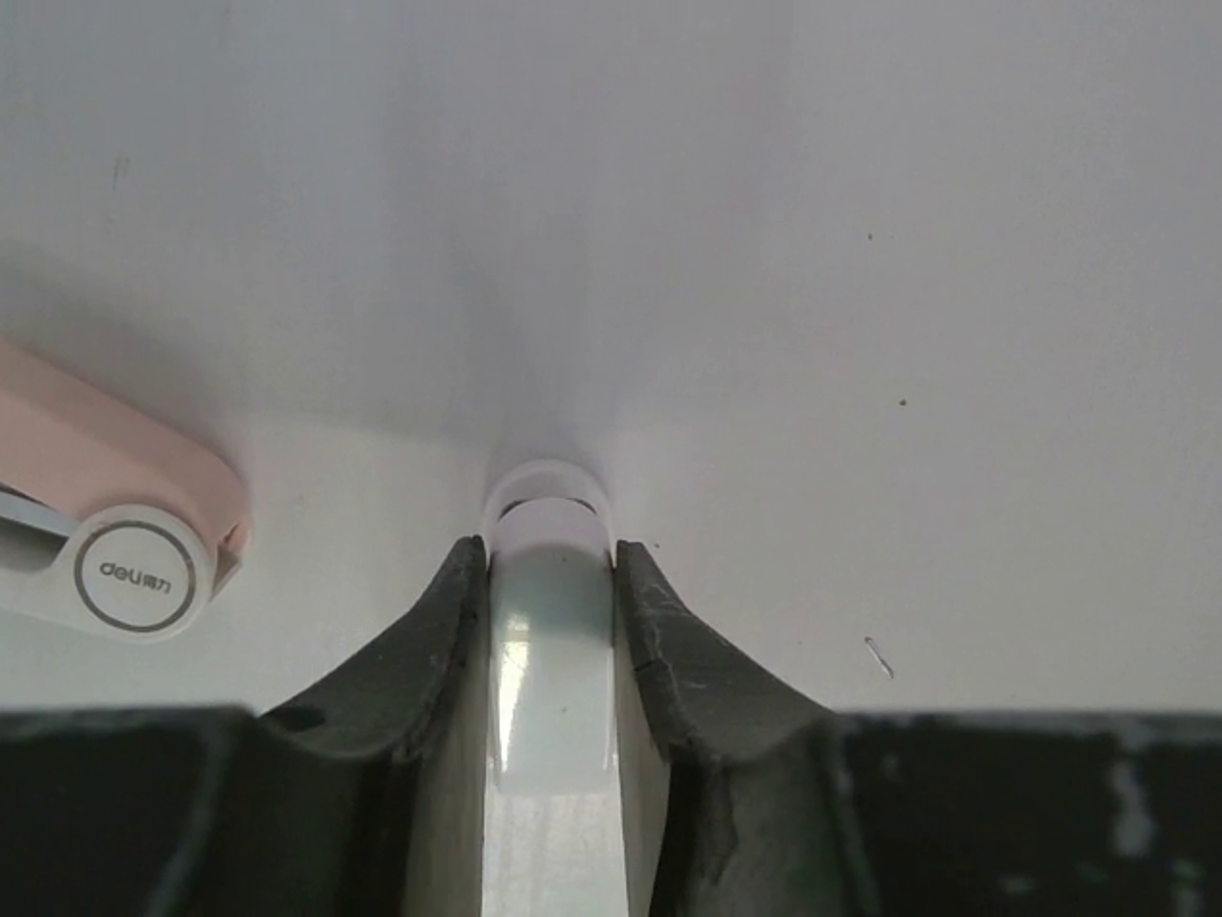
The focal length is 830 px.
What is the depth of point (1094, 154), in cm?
16.5
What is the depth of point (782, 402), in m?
0.17
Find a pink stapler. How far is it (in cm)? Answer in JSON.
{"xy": [66, 518], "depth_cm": 14.9}
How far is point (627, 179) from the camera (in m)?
0.16
